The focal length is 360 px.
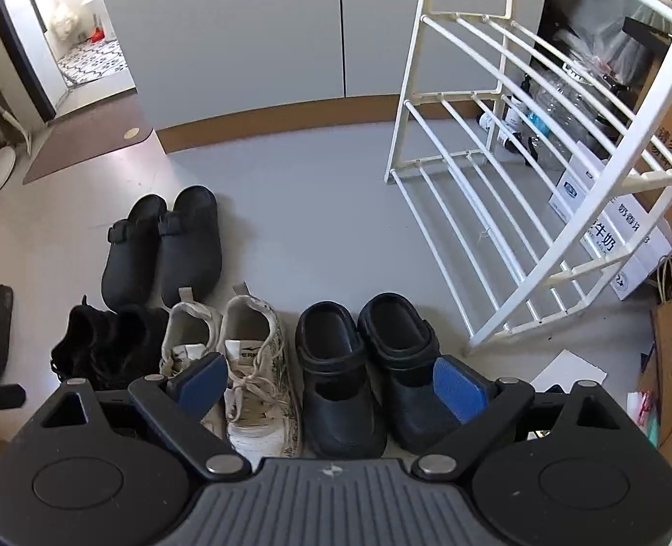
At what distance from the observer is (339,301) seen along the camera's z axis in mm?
611

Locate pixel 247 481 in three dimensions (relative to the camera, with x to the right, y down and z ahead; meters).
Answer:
(-0.015, 0.035, 0.052)

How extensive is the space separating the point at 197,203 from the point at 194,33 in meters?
0.37

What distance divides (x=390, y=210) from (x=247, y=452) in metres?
0.51

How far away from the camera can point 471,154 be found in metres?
0.74

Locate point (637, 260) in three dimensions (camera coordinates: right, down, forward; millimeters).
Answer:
(569, -24, 505)

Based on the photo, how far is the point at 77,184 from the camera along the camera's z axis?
835mm

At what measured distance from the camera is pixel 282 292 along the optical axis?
0.63 meters

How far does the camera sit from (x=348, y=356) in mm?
449

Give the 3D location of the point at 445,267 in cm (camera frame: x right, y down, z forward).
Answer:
(19.9, -1.0, 63.7)

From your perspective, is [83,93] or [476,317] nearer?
[476,317]

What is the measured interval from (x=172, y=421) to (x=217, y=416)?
1.486 ft

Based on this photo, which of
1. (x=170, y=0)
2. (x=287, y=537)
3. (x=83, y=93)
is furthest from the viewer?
(x=83, y=93)

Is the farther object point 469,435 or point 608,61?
point 608,61

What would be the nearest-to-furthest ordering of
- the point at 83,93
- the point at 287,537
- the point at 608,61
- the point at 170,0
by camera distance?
1. the point at 287,537
2. the point at 170,0
3. the point at 608,61
4. the point at 83,93

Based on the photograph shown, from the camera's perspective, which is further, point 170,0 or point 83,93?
point 83,93

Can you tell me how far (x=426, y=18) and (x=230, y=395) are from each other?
606mm

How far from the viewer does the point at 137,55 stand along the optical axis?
58.9 cm

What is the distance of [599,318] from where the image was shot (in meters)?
0.56

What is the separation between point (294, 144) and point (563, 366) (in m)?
0.75

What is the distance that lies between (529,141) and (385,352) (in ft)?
2.14

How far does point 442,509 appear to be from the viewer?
1.78 inches

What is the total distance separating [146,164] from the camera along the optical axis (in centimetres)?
84.1
